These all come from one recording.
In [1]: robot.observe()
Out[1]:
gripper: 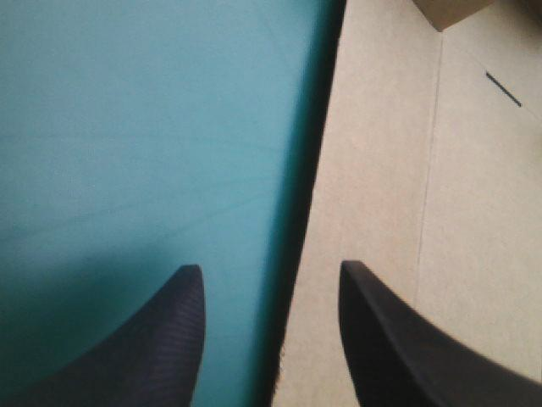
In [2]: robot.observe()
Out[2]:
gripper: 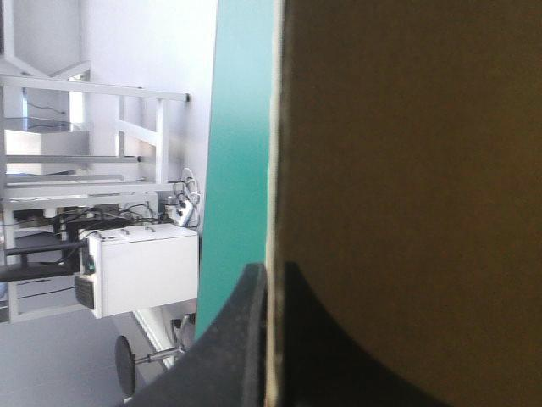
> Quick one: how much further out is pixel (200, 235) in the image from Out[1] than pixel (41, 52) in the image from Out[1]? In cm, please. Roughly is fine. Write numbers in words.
three centimetres
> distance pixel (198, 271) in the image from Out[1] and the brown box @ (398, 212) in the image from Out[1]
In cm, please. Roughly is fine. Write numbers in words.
seventeen centimetres
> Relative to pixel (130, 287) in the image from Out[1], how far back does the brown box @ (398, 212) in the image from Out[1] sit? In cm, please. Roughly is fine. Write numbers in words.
nine centimetres
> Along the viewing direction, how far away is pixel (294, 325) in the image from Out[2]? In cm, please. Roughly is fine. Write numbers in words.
eight centimetres
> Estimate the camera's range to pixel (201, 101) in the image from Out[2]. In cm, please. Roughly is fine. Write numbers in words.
two hundred fifty-one centimetres
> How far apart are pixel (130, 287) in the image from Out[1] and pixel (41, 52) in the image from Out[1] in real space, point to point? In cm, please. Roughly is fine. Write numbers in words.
nine centimetres
